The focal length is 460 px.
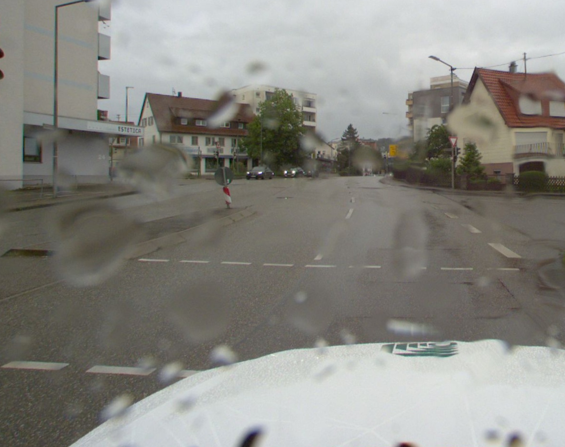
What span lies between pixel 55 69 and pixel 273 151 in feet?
143

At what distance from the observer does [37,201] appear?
75.1ft

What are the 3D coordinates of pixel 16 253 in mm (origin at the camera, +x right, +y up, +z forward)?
(-4115, -395, 9227)

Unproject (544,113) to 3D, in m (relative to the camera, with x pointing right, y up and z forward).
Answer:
(19.05, 7.82, 29.87)

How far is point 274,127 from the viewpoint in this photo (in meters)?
72.8

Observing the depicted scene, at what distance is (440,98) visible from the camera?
5825cm

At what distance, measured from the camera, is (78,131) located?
113 ft

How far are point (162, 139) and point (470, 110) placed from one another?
52.8m

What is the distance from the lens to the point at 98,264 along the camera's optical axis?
326 inches

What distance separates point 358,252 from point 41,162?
28.8 m

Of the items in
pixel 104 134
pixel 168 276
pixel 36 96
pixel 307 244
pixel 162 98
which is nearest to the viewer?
pixel 168 276

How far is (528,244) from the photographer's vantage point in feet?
27.1

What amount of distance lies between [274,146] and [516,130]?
160 feet

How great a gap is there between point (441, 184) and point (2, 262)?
2745 cm

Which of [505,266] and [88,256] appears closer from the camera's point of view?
[505,266]

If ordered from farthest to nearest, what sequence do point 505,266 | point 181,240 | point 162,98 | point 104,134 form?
point 162,98, point 104,134, point 181,240, point 505,266

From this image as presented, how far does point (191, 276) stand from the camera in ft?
23.9

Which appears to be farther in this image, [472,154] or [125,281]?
[472,154]

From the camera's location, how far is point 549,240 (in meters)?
8.67

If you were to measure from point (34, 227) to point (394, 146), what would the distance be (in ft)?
170

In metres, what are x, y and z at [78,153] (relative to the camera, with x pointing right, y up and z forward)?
(-12.46, 4.72, 34.43)

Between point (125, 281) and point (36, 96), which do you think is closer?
point (125, 281)

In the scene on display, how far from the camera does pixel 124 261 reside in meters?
8.47
